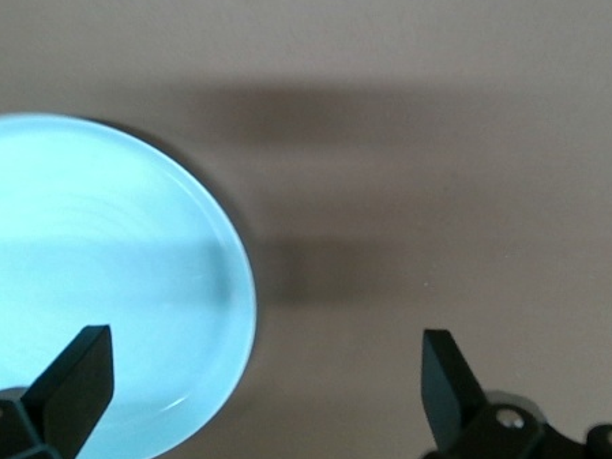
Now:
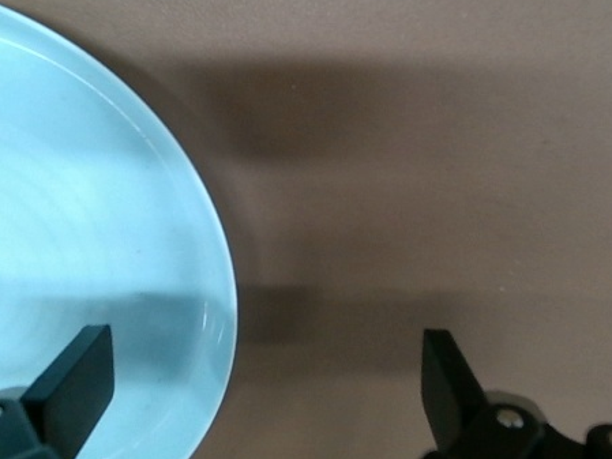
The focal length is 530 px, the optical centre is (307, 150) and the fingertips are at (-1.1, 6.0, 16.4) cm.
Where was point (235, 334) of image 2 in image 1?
[254, 291]
